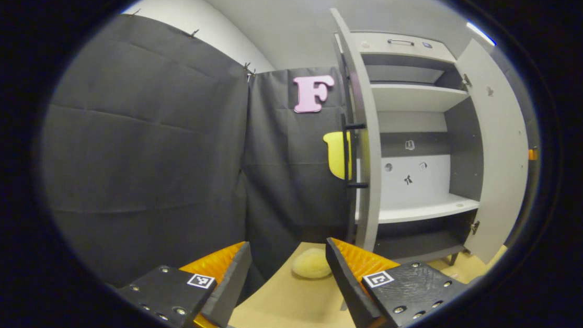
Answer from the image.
1. What distance is the pale round coaster near (312, 263) from the camera at?
597 mm
2. What distance is the white shelves near (424, 210) from the camera at?
402 mm
3. What distance is the point at (170, 151) from the camera at?
600 mm
4. What distance is the point at (412, 183) from the camera at?
616 mm
5. What distance is the point at (219, 102) from the camera at?
895 mm
6. What distance is the point at (286, 219) from the camera at?
1025 mm
7. need distance the pale round coaster near (312, 263) to the white shelves near (424, 210)
504 mm
8. Along the viewing direction, how far away is the point at (238, 170)?
1010 mm
